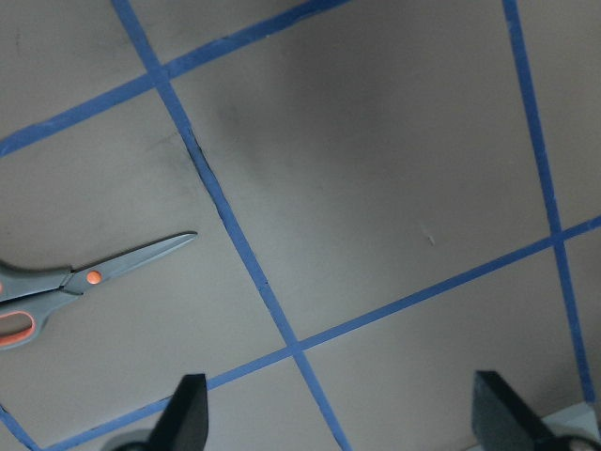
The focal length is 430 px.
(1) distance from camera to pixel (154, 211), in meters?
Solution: approximately 0.317 m
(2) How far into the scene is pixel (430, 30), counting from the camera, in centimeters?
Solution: approximately 29.9 cm
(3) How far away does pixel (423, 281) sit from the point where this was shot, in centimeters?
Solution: approximately 36.3 cm
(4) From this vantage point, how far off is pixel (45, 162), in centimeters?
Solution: approximately 29.7 cm
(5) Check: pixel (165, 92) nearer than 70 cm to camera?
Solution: yes
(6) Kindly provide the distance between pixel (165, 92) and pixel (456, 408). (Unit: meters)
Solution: approximately 0.377 m
